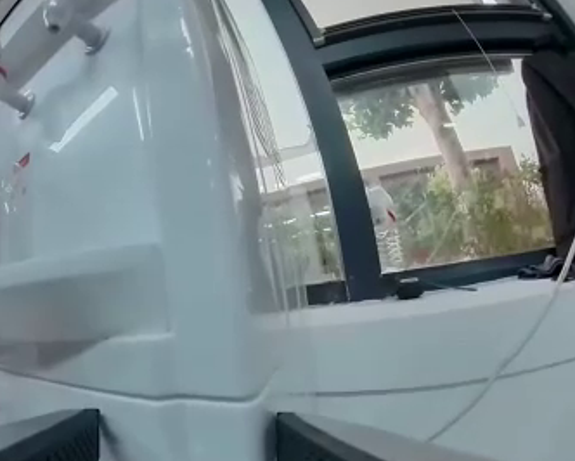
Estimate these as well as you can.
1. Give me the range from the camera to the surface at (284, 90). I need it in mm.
746
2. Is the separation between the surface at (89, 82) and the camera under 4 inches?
no
